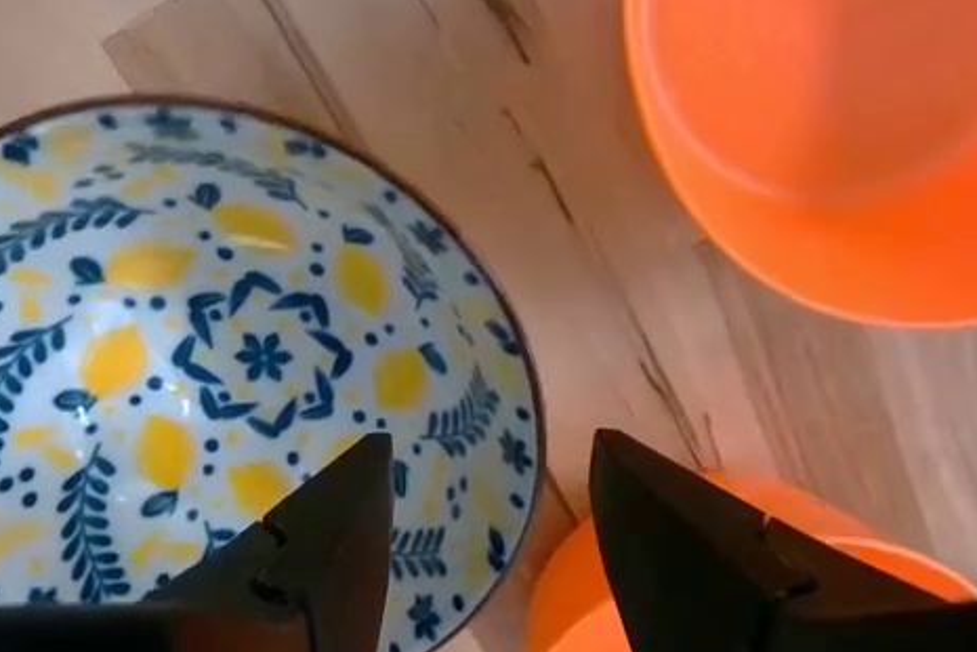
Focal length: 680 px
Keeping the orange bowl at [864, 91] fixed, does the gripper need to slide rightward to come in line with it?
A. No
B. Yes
B

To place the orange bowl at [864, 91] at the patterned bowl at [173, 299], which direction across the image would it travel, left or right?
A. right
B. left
B

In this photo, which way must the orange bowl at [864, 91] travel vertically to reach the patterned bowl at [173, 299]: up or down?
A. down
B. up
A

